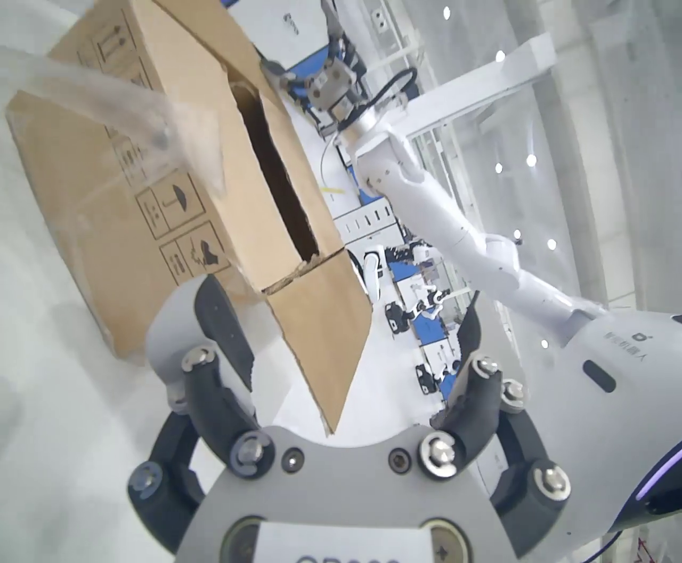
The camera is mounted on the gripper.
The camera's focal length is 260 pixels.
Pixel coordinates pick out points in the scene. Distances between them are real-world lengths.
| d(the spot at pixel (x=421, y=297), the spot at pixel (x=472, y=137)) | 4.06 m |
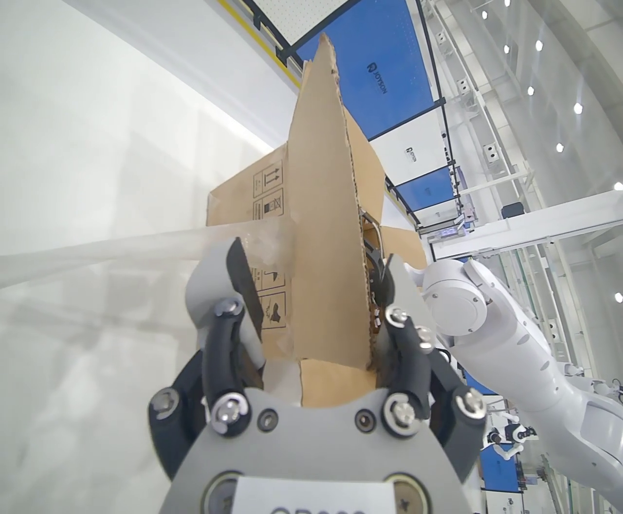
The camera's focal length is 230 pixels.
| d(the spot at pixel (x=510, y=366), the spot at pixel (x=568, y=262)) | 7.74 m |
